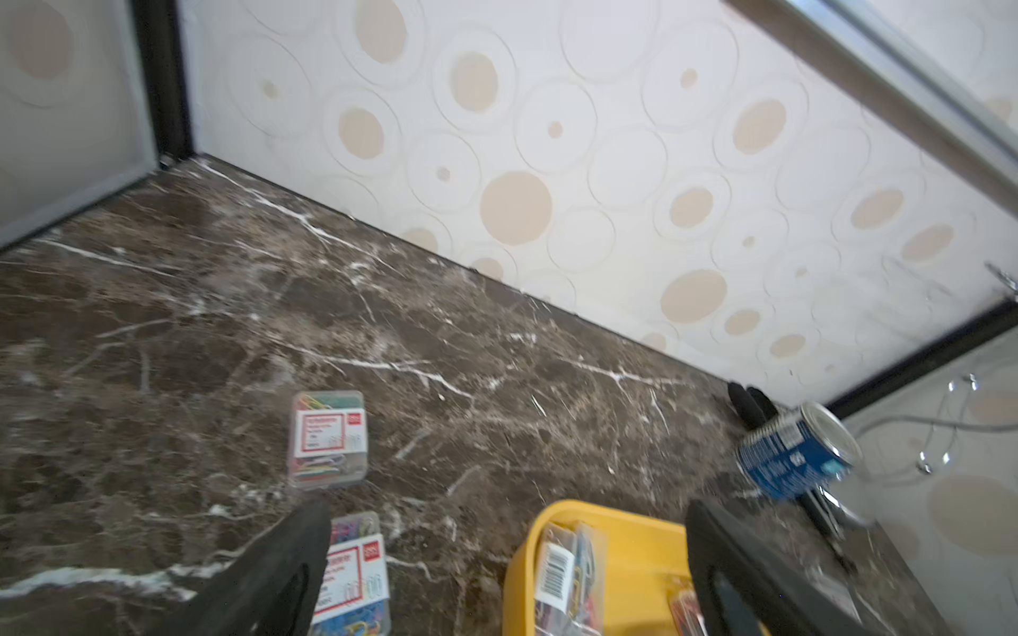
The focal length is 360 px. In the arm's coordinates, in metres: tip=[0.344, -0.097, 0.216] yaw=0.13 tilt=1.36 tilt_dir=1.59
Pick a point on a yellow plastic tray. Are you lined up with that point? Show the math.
Yellow plastic tray: pixel (648, 559)
Spot straight below the gripper: below the image
Offset right in the image ≈ 0.240 m
Offset up in the image ≈ 0.075 m
Image right, in the arm's axes = (cos(yaw), sin(yaw)) = (cos(0.13), sin(0.13)) = (0.992, 0.130)
Image up, in the arm's axes = (-sin(yaw), cos(yaw)) = (-0.130, 0.992)
Move = offset right × image right + offset up × image up = 0.240 × (0.992, 0.130) + 0.075 × (-0.130, 0.992) = (0.228, 0.106) m
Goal = tip + move = (0.344, -0.097) + (0.228, 0.106) = (0.572, 0.009) m
Distance to move = √(0.228² + 0.106²) = 0.251 m
Lined up (within 0.02 m)? 0.251 ≥ 0.02, so no
